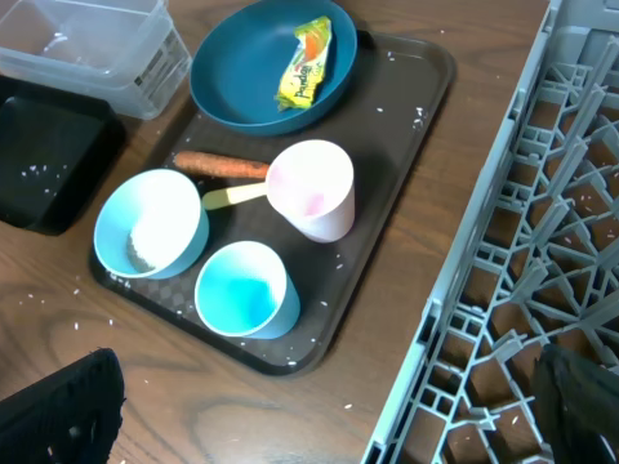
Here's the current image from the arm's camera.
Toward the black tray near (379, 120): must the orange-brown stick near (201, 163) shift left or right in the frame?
Right.
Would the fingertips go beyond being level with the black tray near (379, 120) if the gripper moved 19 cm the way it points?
No.
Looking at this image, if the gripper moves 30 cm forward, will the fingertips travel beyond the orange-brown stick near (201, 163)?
No.
